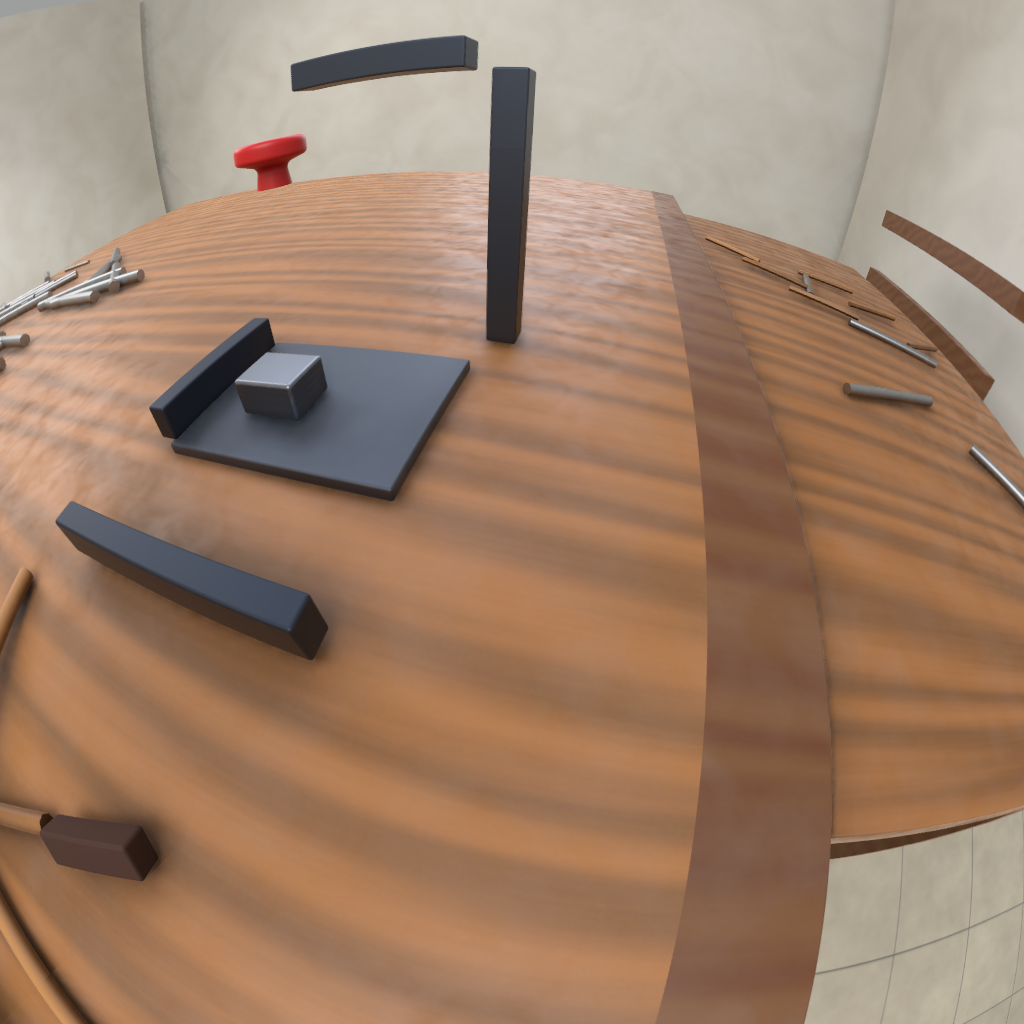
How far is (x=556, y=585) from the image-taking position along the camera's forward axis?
0.696 feet

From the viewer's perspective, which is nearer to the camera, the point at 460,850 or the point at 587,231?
the point at 460,850

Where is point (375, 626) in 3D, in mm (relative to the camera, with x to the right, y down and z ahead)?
(-60, 50, 193)

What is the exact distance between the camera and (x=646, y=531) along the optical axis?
0.236m

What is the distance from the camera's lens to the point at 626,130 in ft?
5.720

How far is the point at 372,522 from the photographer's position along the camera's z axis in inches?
9.15

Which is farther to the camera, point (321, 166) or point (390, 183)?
point (321, 166)

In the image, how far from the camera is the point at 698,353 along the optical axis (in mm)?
376

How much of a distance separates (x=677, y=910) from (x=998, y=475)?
0.579m

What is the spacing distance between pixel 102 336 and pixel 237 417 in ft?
1.408

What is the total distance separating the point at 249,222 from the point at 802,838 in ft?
4.120

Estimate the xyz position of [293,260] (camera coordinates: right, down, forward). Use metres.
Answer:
(-0.310, -0.357, 0.541)

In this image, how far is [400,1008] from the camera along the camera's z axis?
89 mm

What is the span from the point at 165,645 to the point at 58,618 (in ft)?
0.313

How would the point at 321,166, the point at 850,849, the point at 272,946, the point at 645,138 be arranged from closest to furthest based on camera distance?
the point at 272,946
the point at 850,849
the point at 645,138
the point at 321,166

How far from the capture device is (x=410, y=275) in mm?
474

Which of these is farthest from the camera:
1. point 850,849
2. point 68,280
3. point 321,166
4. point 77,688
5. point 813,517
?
point 321,166

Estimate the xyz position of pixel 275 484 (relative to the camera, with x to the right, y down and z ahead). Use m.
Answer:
(-0.139, -0.016, 0.248)

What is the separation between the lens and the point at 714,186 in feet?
6.033

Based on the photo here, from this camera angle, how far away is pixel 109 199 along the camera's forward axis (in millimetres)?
1790

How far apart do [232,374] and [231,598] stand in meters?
0.228

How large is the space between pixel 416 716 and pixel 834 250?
9.564ft
